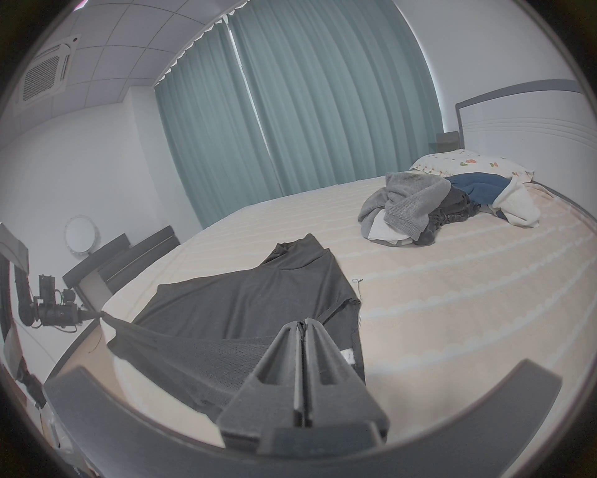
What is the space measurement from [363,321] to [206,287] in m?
0.38

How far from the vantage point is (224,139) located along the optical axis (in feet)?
5.28

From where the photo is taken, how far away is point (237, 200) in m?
1.97

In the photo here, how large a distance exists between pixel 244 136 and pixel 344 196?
4.648 feet

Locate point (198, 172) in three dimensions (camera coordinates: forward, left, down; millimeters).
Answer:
(1950, 1407, -935)

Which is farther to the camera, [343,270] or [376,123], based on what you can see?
[376,123]

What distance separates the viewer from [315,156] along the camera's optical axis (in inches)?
56.56

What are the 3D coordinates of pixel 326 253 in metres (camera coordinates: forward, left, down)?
(0.330, -0.058, 0.029)

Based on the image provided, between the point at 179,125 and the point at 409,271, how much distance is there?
2.85 metres

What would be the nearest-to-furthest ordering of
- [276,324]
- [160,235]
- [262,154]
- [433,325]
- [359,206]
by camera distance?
[433,325] < [276,324] < [359,206] < [262,154] < [160,235]

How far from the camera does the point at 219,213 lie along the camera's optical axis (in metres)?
2.21

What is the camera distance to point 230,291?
33.7cm

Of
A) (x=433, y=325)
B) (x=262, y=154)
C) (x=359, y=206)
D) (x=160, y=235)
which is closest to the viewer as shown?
(x=433, y=325)

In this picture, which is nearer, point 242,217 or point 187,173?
point 242,217

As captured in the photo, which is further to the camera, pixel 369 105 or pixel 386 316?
pixel 369 105

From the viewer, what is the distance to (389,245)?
1.071 feet

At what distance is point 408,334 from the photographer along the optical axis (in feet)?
0.51

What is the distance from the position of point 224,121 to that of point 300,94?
92.2 cm

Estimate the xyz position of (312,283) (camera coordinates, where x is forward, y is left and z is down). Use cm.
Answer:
(28.8, -2.7, 8.1)

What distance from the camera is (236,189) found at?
190.3cm

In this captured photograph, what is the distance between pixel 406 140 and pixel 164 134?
3.20m

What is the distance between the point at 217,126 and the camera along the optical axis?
1543mm

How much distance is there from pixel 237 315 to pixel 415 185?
1.519 feet
